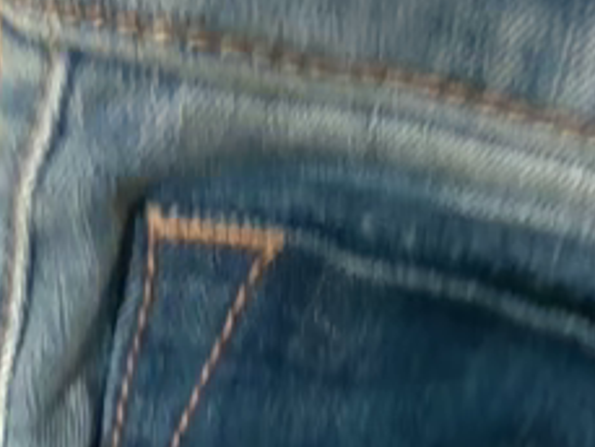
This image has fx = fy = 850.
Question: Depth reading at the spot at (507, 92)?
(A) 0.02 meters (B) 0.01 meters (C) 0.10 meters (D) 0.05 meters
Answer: C

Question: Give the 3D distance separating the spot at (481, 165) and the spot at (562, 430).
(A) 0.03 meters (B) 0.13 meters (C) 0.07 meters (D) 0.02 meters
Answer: A

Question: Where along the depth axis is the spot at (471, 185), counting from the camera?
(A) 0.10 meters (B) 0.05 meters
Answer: A

